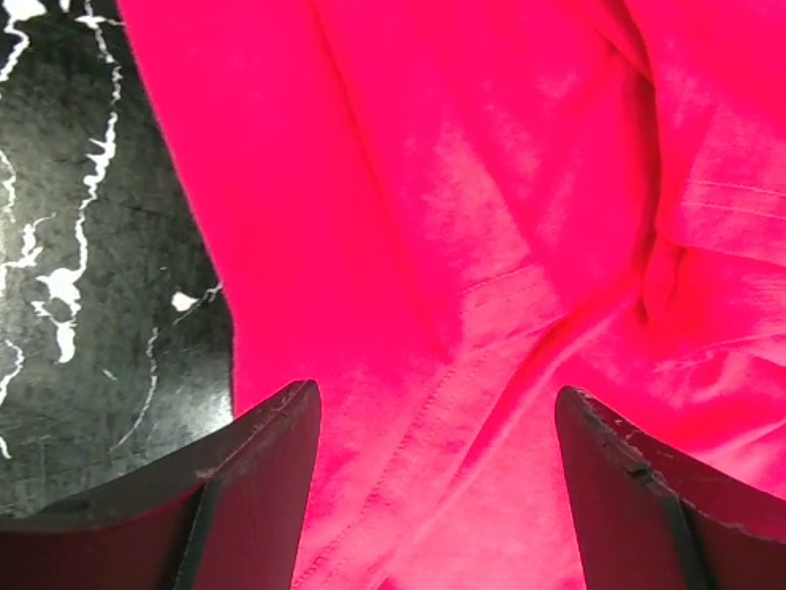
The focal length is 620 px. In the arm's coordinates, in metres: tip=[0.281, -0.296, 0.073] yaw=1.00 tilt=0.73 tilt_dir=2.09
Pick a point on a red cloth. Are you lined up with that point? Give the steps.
Red cloth: pixel (492, 173)
Going straight down, the gripper lands at: (372, 348)
Offset right in the picture ~ 0.041 m
Offset up in the picture ~ 0.055 m
Picture right, in the arm's axes = (cos(yaw), sin(yaw)) = (cos(1.00), sin(1.00)) = (0.540, 0.841)
Picture up, in the arm's axes = (-sin(yaw), cos(yaw)) = (-0.841, 0.540)
Move = offset right * picture right + offset up * picture up = 0.041 * (0.540, 0.841) + 0.055 * (-0.841, 0.540) = (-0.024, 0.064) m
New position = tip + move = (0.281, -0.296) + (-0.024, 0.064) = (0.257, -0.232) m
Distance to move = sqrt((-0.024)**2 + 0.064**2) = 0.068 m
Lined up (within 0.02 m)? 0.068 >= 0.02, so no
